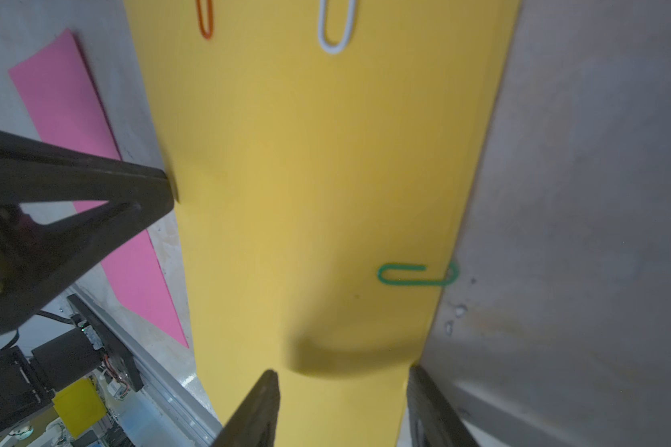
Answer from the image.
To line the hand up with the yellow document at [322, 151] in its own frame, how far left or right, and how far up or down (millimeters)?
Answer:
The in-plane displacement from the gripper axis to the yellow document at [322, 151] amounts to 7 mm left and 70 mm up.
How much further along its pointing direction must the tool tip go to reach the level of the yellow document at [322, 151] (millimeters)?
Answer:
The gripper's remaining advance to be level with the yellow document at [322, 151] is 15 mm.
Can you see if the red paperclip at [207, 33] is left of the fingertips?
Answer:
Yes
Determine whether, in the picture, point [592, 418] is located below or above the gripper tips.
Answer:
In the picture, point [592, 418] is below the gripper tips.
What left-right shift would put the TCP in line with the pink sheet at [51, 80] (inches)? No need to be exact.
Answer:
The arm's lateral step to align the jaws with the pink sheet at [51, 80] is 7 in left.
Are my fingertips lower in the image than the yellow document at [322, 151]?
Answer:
Yes.
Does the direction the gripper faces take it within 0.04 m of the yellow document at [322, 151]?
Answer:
No
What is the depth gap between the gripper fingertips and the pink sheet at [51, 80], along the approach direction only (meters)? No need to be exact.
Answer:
For the fingertips to be even with the pink sheet at [51, 80], the arm must advance 0.12 m.
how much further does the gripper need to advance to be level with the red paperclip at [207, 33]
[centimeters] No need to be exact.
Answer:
The forward offset of the red paperclip at [207, 33] from the gripper's fingertips along the gripper's pointing direction is 4 cm.
